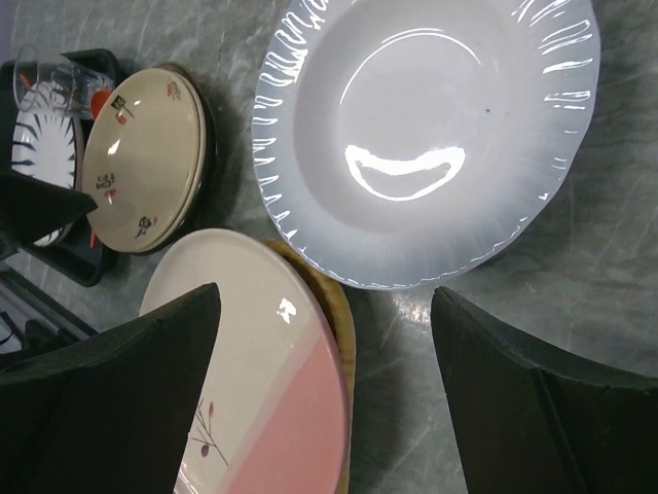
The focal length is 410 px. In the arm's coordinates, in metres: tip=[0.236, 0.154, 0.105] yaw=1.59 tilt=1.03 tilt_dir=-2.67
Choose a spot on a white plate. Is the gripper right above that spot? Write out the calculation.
White plate: pixel (418, 126)
Spot straight below the gripper: (396, 284)
Error right in the picture ≈ 0.000 m
Error up in the picture ≈ 0.082 m
Picture right, in the arm's axes = (cos(yaw), sin(yaw)) = (cos(1.59), sin(1.59)) = (-0.019, 1.000)
Picture up, in the arm's axes = (-sin(yaw), cos(yaw)) = (-1.000, -0.019)
Move = error right * picture right + error up * picture up = 0.000 * (-0.019, 1.000) + 0.082 * (-1.000, -0.019) = (-0.082, -0.002) m
New position = tip + move = (0.236, 0.154) + (-0.082, -0.002) = (0.154, 0.152) m
Distance to move = sqrt((-0.082)^2 + (-0.002)^2) = 0.082 m
Lined up (within 0.02 m)? 0.082 >= 0.02, so no
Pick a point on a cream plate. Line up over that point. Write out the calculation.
Cream plate: pixel (145, 139)
Spot straight below the gripper: (396, 284)
Error right in the picture ≈ -0.250 m
Error up in the picture ≈ 0.113 m
Picture right, in the arm's axes = (cos(yaw), sin(yaw)) = (cos(1.59), sin(1.59)) = (-0.019, 1.000)
Picture up, in the arm's axes = (-sin(yaw), cos(yaw)) = (-1.000, -0.019)
Move = error right * picture right + error up * picture up = -0.250 * (-0.019, 1.000) + 0.113 * (-1.000, -0.019) = (-0.108, -0.252) m
New position = tip + move = (0.236, 0.154) + (-0.108, -0.252) = (0.128, -0.098) m
Distance to move = sqrt((-0.108)^2 + (-0.252)^2) = 0.274 m
Lined up to begin with (within 0.02 m)? 0.274 >= 0.02, so no
